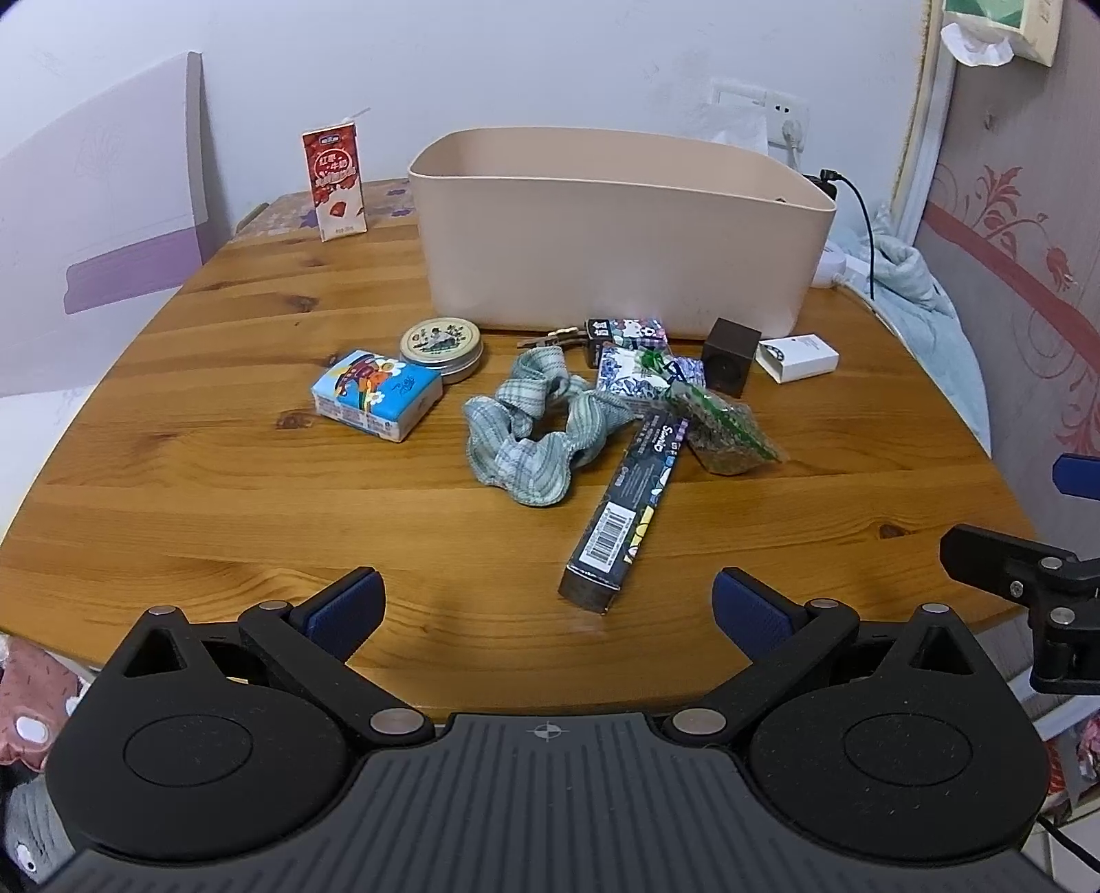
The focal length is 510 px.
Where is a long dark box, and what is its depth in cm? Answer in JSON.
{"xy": [605, 553], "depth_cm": 20.5}
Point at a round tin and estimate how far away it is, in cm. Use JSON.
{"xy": [448, 345], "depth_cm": 31.5}
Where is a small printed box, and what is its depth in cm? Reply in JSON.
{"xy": [379, 395], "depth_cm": 27.7}
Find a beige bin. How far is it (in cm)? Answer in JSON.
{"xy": [544, 227], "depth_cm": 28.7}
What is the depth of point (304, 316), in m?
0.39
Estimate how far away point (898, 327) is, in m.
0.56
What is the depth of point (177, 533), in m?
0.23
